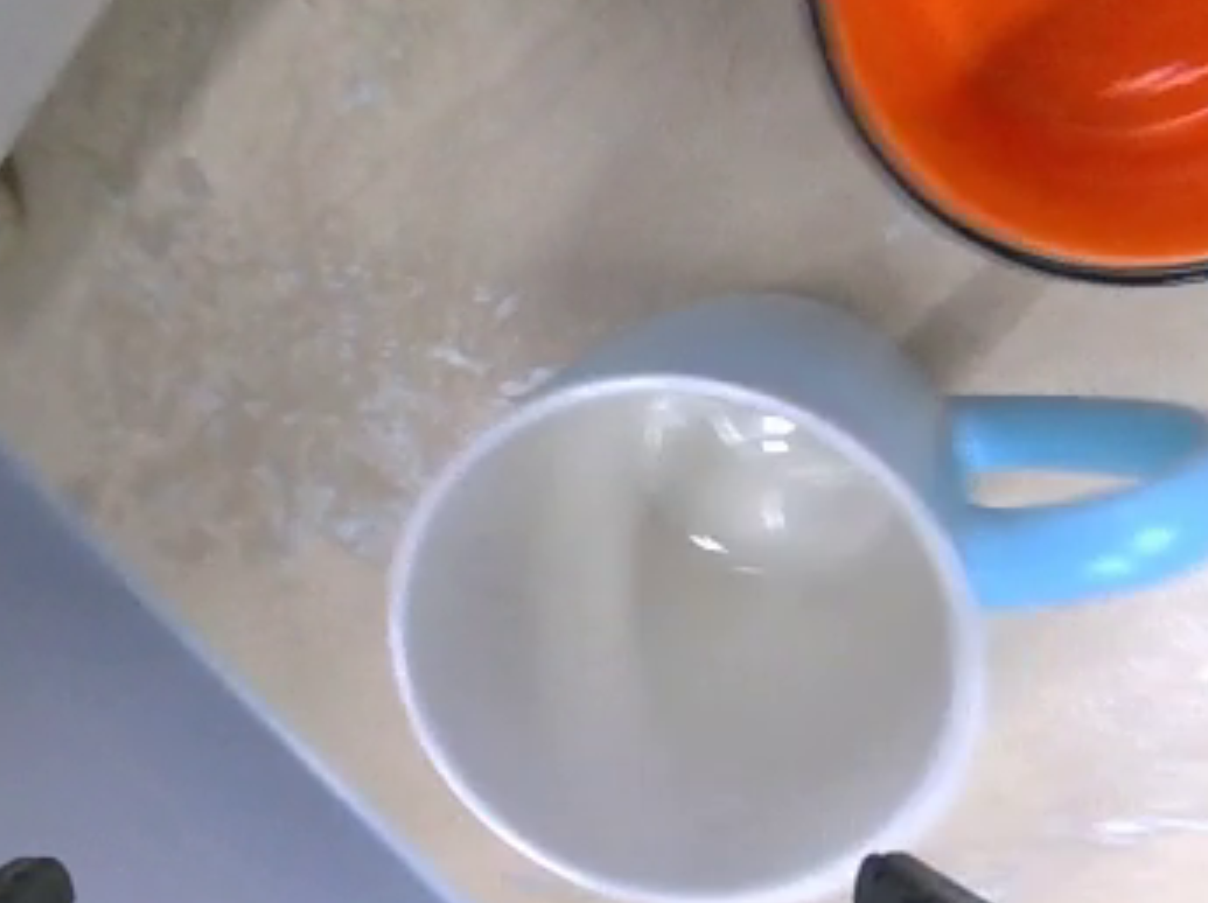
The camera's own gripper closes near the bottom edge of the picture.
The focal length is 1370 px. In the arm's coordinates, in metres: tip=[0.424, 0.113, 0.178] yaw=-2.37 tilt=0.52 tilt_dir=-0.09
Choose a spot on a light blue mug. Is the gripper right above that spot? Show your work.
Light blue mug: pixel (677, 645)
Where the gripper would land: (758, 475)
Offset right in the picture ~ -0.008 m
Offset up in the picture ~ -0.027 m
Picture right, in the arm's axes = (cos(yaw), sin(yaw)) = (cos(-2.37), sin(-2.37)) = (-0.717, -0.697)
Picture up, in the arm's axes = (-sin(yaw), cos(yaw)) = (0.697, -0.717)
Move = offset right * picture right + offset up * picture up = -0.008 * (-0.717, -0.697) + (-0.027) * (0.697, -0.717) = (-0.013, 0.025) m
Target = tip + move = (0.424, 0.113) + (-0.013, 0.025) = (0.411, 0.138) m
Length of the move = sqrt((-0.013)**2 + 0.025**2) = 0.028 m
Lined up (within 0.02 m)? 0.028 >= 0.02, so no
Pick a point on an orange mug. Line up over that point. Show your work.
Orange mug: pixel (1202, 19)
Where the gripper would land: (758, 475)
Offset right in the picture ~ 0.068 m
Offset up in the picture ~ 0.087 m
Picture right, in the arm's axes = (cos(yaw), sin(yaw)) = (cos(-2.37), sin(-2.37)) = (-0.717, -0.697)
Picture up, in the arm's axes = (-sin(yaw), cos(yaw)) = (0.697, -0.717)
Move = offset right * picture right + offset up * picture up = 0.068 * (-0.717, -0.697) + 0.087 * (0.697, -0.717) = (0.012, -0.110) m
Target = tip + move = (0.424, 0.113) + (0.012, -0.110) = (0.436, 0.003) m
Length of the move = sqrt(0.012**2 + (-0.110)**2) = 0.111 m
Already lined up (within 0.02 m)? 0.111 >= 0.02, so no
